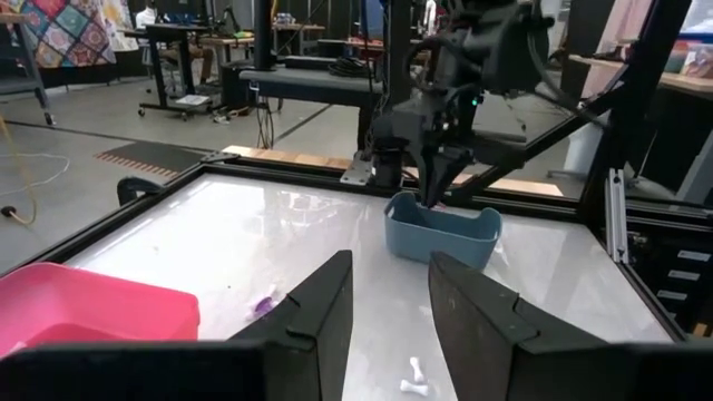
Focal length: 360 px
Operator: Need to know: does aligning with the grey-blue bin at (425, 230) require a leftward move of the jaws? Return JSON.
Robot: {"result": false}
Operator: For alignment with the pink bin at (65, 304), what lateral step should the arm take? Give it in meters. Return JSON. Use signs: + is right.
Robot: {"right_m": -0.300}
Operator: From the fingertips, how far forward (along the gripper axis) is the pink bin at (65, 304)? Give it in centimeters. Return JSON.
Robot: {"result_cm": 19.8}
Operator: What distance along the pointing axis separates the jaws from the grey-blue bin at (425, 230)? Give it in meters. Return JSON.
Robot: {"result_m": 0.324}
